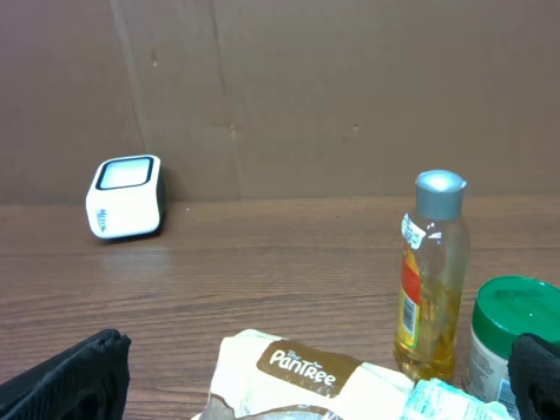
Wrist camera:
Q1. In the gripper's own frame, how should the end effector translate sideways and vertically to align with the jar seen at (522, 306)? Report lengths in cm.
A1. 13.0 right, 9.2 down

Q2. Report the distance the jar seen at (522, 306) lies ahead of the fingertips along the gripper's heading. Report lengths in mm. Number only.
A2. 134

